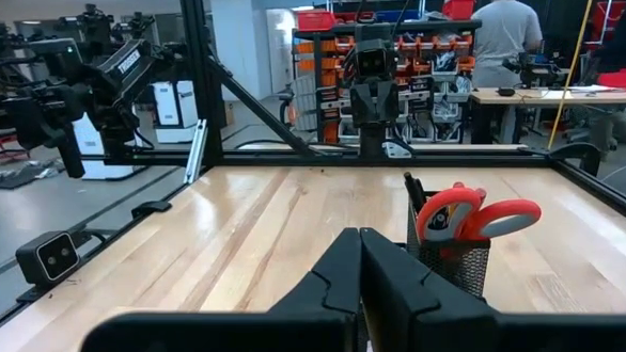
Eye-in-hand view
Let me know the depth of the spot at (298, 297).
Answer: 0.063 m, roughly.
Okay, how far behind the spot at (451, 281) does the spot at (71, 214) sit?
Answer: The spot at (71, 214) sits 2.228 m further back.
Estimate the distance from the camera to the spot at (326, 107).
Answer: It's 0.593 m away.
